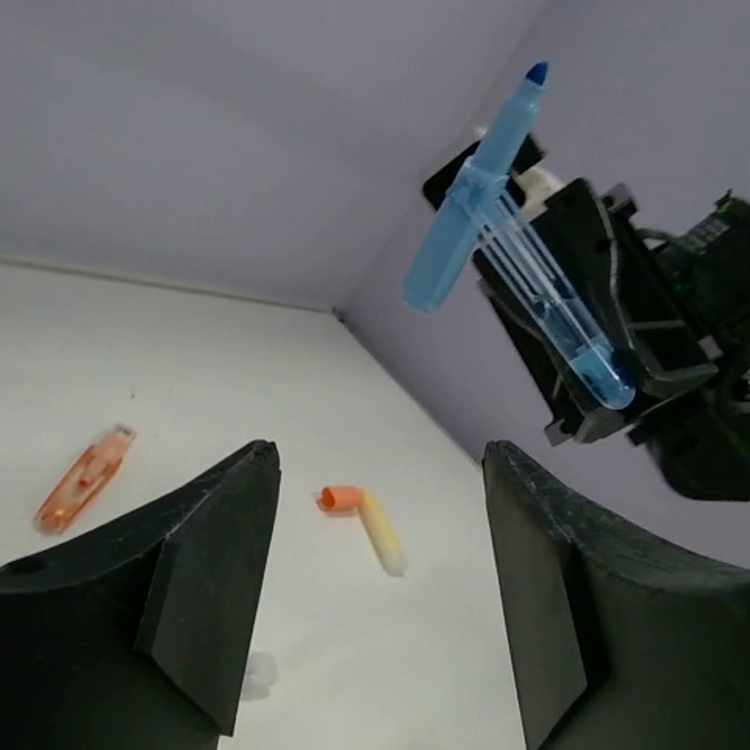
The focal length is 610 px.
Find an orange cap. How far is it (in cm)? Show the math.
Pixel: (338, 499)
Edge pixels: (319, 499), (363, 499)
Size in pixels = 363 − 319 = 44 px
Real size ≈ 4.4 cm
Distance = focal length × real size / size in pixels = 610 × 4.4 / 44 = 61.0 cm
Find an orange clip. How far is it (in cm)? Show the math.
Pixel: (97, 464)
Edge pixels: (71, 467), (101, 491)
Size in pixels = √((101 − 71)² + (491 − 467)²) = 38 px
Real size ≈ 2.8 cm
Distance = focal length × real size / size in pixels = 610 × 2.8 / 38 = 44.9 cm
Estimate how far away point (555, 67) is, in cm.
86.1
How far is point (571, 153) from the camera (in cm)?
84.9
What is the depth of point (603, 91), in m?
0.82
